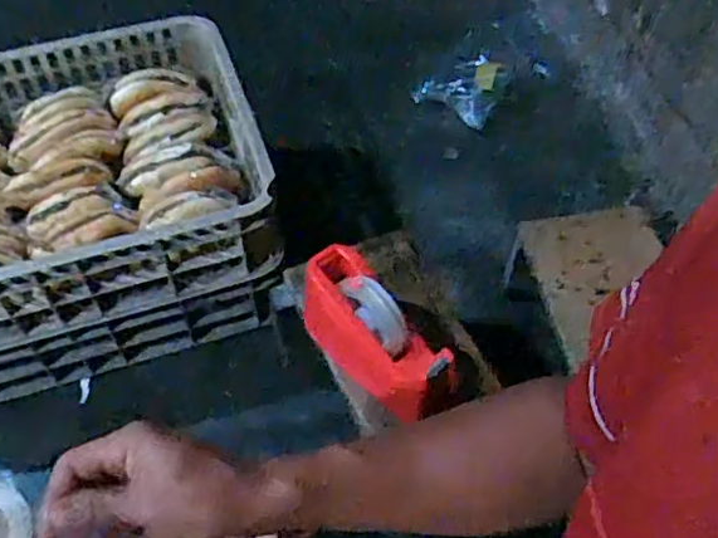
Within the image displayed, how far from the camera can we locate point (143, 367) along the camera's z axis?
1.085m

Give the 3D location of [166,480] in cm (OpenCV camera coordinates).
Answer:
(-10.9, 12.0, 41.7)

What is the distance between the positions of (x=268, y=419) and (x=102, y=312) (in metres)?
0.269

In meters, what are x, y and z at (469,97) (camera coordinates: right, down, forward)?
(0.194, -0.301, 1.299)

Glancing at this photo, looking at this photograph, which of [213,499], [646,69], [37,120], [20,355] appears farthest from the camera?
[646,69]

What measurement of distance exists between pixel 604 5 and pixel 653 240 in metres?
0.509

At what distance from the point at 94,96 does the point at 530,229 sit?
66.9 cm

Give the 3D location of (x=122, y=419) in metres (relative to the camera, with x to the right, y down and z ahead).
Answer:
(-0.355, 0.226, 1.102)

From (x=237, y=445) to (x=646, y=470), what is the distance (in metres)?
0.767

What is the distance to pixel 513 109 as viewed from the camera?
129.4cm

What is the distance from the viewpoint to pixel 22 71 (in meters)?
1.095

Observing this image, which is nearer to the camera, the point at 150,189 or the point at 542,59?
the point at 150,189

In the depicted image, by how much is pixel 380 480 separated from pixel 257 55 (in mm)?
1013

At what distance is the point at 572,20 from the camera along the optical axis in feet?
4.220

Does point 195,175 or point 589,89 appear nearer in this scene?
point 195,175

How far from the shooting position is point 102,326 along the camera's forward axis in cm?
96.0

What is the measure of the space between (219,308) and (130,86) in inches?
14.68

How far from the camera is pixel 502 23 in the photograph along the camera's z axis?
49.30 inches

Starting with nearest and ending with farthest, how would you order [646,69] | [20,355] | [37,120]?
[20,355]
[37,120]
[646,69]

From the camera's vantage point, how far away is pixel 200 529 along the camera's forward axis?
414mm

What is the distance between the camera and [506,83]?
1280mm

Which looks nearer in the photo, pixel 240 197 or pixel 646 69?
pixel 240 197

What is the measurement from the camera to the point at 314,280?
79.8 cm
